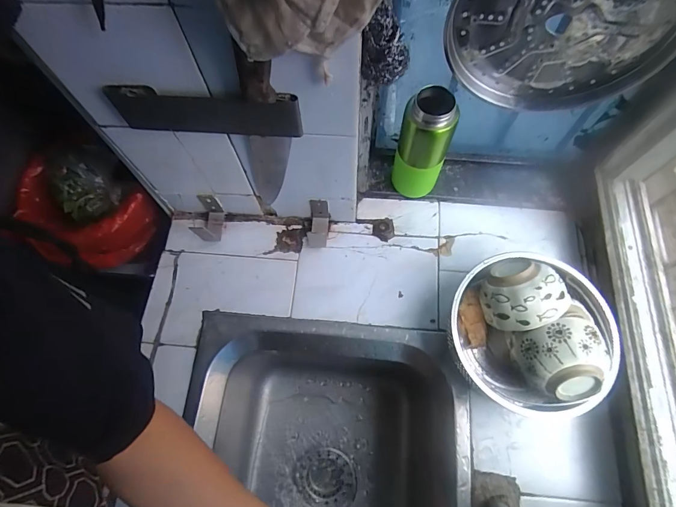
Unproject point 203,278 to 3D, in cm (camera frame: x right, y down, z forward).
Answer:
(-21.6, 4.0, 62.6)

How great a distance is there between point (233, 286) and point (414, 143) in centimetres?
35.1

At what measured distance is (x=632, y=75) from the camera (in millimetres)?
446

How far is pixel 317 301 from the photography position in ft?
1.98

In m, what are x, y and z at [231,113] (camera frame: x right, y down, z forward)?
(-0.111, -0.147, 0.407)

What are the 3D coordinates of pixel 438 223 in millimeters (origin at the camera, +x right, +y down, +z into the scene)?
(166, -50, 643)

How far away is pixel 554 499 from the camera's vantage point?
0.50 m

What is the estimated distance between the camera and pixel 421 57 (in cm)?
51.6

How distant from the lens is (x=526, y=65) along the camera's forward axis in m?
0.47

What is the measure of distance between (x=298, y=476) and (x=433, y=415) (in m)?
0.27

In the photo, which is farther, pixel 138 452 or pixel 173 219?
pixel 173 219

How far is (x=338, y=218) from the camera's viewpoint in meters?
0.64

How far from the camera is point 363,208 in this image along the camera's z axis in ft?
2.16

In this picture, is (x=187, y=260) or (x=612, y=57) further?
(x=187, y=260)

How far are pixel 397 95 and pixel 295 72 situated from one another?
0.778ft

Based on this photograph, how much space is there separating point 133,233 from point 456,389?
586mm

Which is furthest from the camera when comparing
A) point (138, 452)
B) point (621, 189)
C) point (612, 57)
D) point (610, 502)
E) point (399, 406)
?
point (399, 406)

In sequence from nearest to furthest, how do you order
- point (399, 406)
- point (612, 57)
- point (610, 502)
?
point (612, 57), point (610, 502), point (399, 406)

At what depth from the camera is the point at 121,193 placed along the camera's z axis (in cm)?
69.3

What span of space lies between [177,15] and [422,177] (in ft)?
1.26

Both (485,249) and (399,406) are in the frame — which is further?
(399,406)

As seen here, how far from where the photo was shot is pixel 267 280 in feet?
2.04

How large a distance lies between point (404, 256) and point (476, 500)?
346mm
